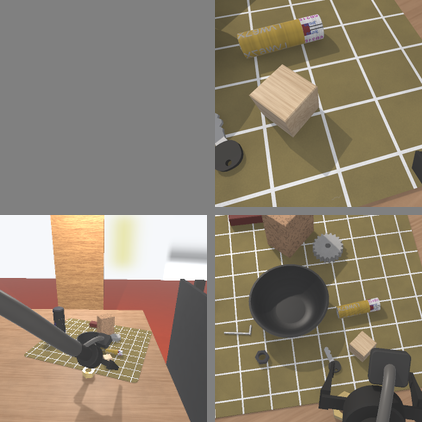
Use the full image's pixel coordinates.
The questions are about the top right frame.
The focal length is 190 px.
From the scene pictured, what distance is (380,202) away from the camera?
11.5 cm

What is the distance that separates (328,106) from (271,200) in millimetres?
73

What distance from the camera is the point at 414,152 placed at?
12.6 centimetres

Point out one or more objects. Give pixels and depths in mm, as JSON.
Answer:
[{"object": "key", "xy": [223, 147], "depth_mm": 129}, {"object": "cube", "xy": [286, 99], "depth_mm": 114}, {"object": "battery", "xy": [280, 36], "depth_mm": 156}]

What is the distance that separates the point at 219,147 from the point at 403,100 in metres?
0.137

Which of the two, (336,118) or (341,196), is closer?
(341,196)

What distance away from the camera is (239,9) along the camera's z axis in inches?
7.87

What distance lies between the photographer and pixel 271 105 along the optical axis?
4.43 inches

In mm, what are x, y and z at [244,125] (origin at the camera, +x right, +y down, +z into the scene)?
(-54, 16, 140)

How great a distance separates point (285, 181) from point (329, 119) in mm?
51

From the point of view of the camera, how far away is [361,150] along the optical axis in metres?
0.127

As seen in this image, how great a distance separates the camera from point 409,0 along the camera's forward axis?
0.203 metres

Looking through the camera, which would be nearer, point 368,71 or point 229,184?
point 229,184

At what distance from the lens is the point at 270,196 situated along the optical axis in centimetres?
11.7

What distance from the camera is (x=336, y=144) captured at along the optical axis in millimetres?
130

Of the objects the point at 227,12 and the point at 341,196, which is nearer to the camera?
the point at 341,196

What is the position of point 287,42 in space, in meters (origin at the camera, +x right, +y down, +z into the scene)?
(-0.026, -0.052, 0.160)

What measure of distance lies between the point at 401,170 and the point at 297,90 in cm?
8.5
